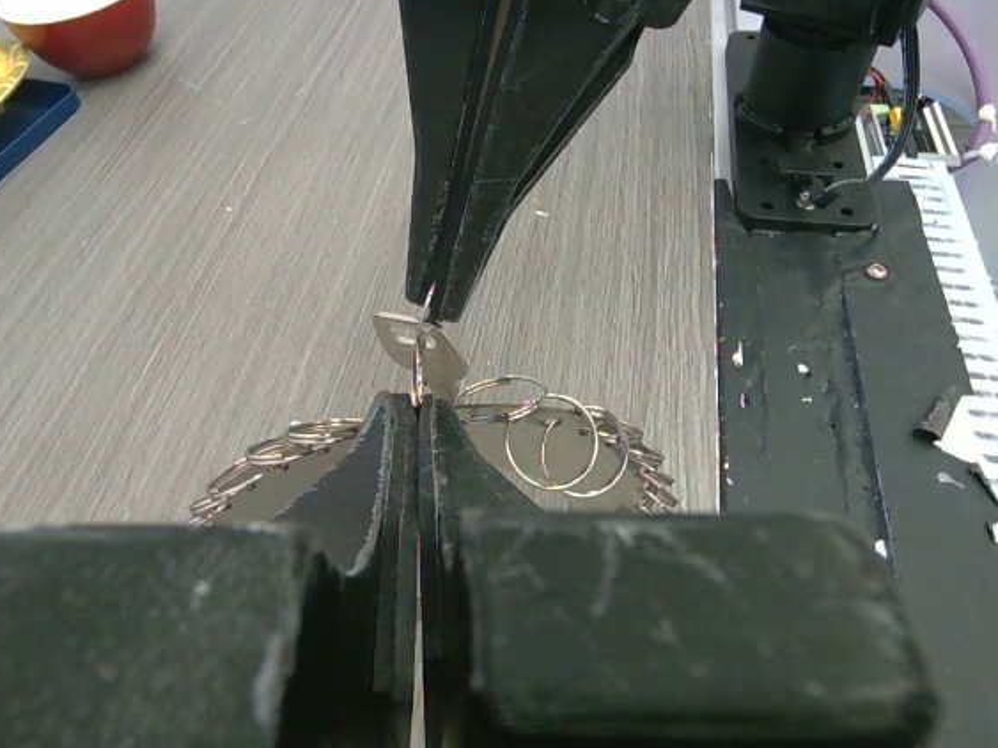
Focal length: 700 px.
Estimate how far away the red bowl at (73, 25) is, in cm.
49.3
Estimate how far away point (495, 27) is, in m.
0.113
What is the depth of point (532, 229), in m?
0.397
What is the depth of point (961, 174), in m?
0.390
